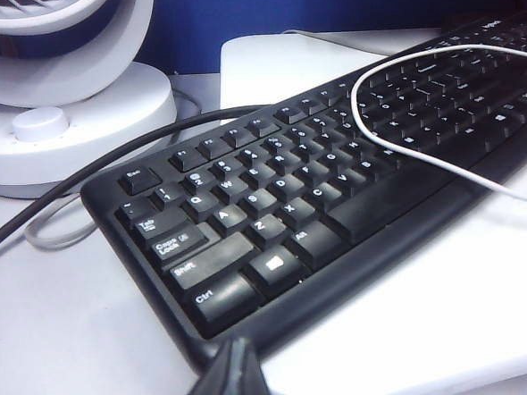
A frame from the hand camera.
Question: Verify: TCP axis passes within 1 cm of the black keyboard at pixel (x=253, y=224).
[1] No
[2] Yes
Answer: 1

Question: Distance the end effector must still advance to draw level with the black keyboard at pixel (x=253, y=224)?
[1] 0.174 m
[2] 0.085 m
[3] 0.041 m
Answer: 2

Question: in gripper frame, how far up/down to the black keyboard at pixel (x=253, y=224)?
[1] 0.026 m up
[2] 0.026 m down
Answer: 2

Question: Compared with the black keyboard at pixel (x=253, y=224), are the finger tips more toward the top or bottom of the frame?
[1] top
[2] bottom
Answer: 2

